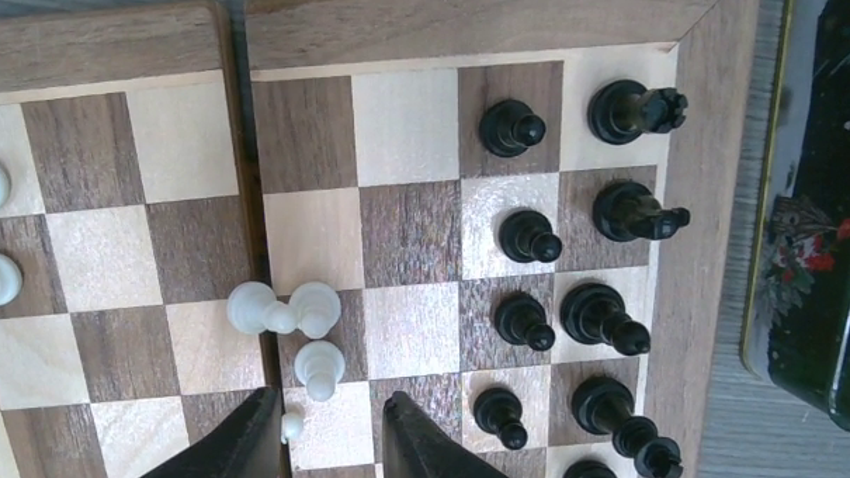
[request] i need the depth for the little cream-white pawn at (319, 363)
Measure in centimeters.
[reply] ~19.1 centimeters
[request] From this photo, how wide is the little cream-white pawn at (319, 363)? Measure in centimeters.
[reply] ~1.5 centimeters
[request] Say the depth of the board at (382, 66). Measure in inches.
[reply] ~6.6 inches
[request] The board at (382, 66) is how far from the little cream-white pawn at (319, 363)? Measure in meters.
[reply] ~0.088 meters
